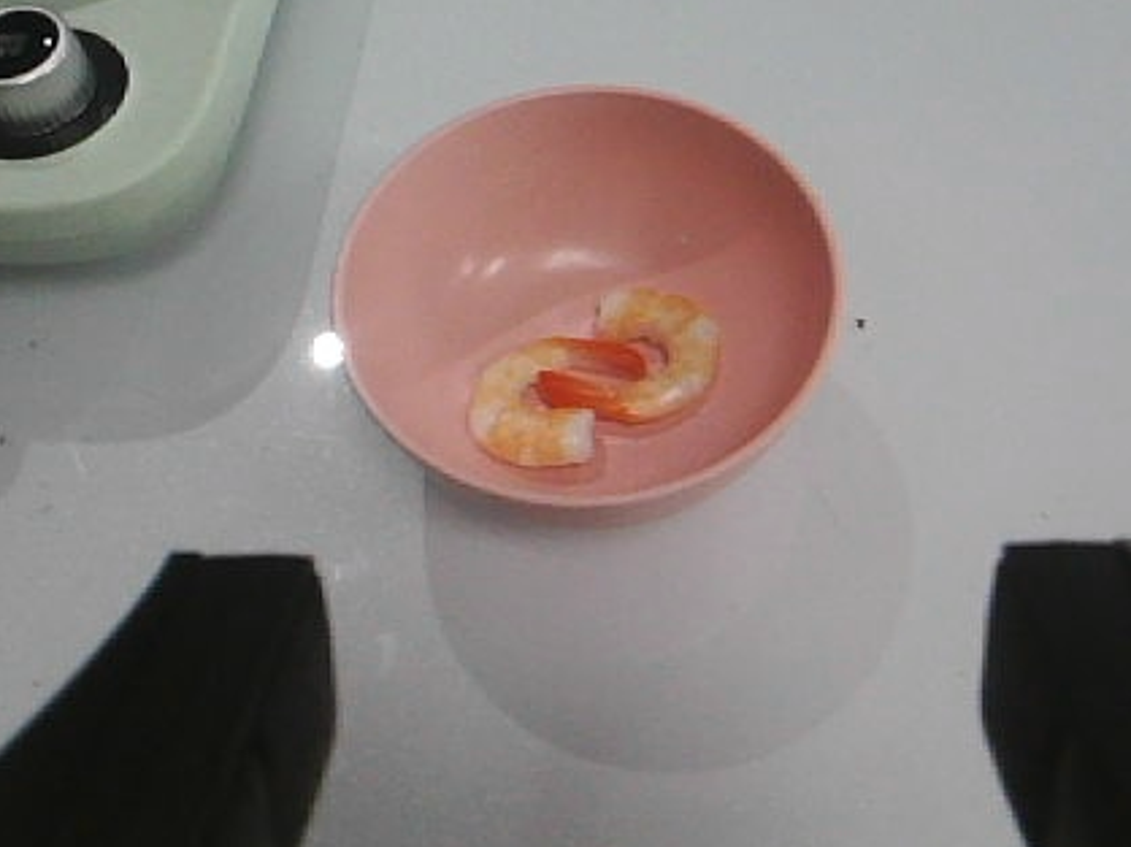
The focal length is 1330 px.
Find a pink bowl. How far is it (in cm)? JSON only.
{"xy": [545, 201], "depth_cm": 40.6}
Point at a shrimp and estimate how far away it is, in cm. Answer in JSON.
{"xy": [642, 317], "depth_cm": 40.3}
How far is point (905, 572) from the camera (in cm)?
37.2
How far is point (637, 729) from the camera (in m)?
0.349
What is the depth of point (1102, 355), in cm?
41.1
